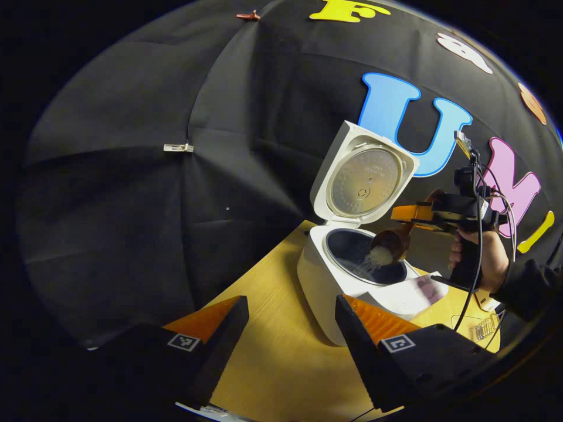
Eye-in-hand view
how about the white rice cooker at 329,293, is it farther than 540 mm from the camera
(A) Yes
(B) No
(B) No

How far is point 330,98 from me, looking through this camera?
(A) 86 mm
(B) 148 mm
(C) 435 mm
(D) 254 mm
(C) 435 mm

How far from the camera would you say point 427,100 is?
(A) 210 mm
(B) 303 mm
(B) 303 mm

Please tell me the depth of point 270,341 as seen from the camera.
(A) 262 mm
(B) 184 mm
(A) 262 mm

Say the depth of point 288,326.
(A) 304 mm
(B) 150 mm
(A) 304 mm

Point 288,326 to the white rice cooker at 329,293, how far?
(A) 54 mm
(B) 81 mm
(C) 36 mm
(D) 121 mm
(D) 121 mm

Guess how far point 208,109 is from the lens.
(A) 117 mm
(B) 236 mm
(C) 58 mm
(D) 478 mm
(D) 478 mm

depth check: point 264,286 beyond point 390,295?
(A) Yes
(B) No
(A) Yes

